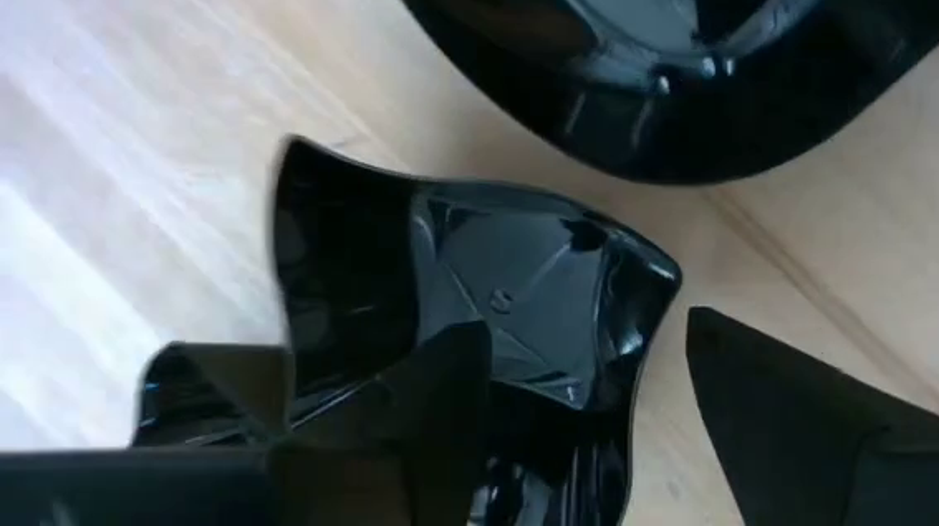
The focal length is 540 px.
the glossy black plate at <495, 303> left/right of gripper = left
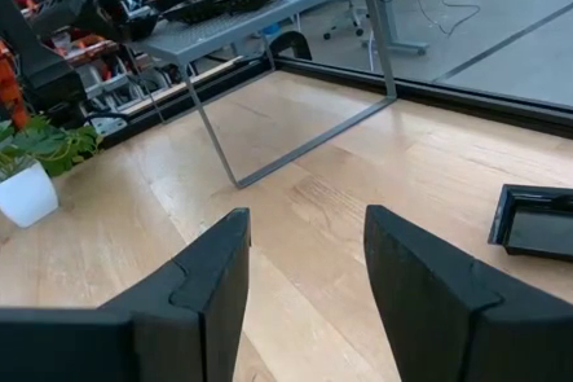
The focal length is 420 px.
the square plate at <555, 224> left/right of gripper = right
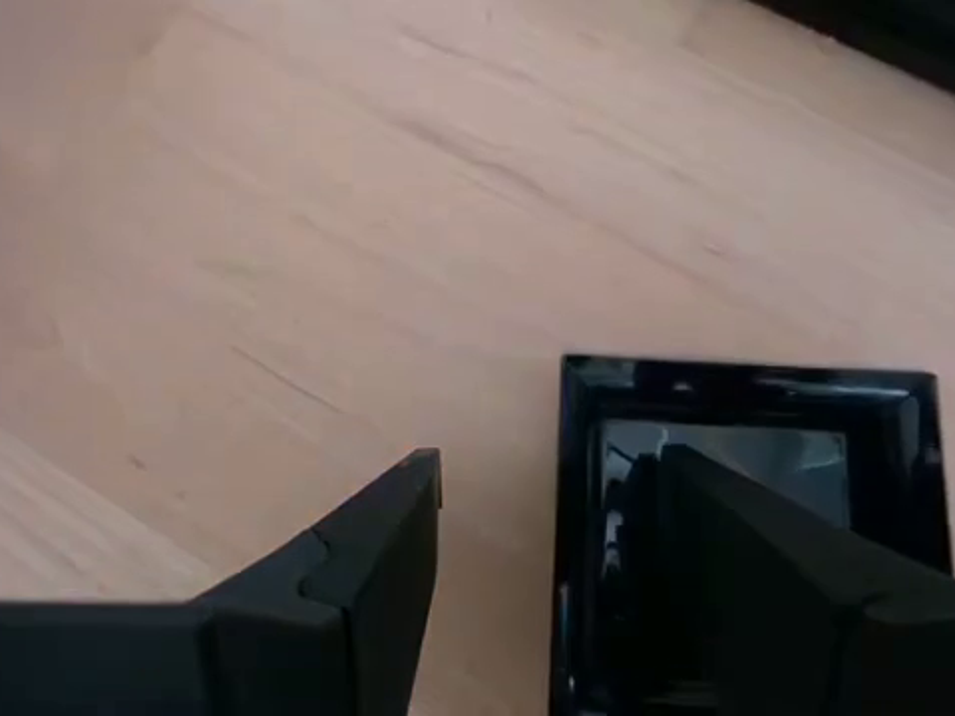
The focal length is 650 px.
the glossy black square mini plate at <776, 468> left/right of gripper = right
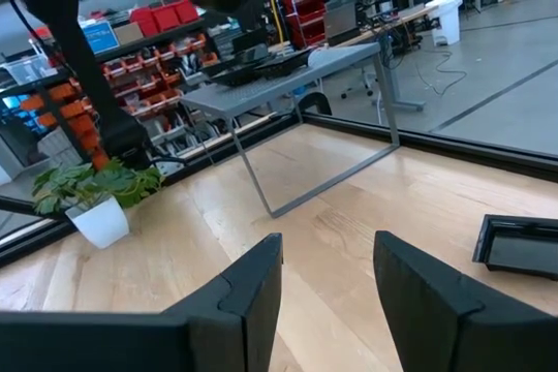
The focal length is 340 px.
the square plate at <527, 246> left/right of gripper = right
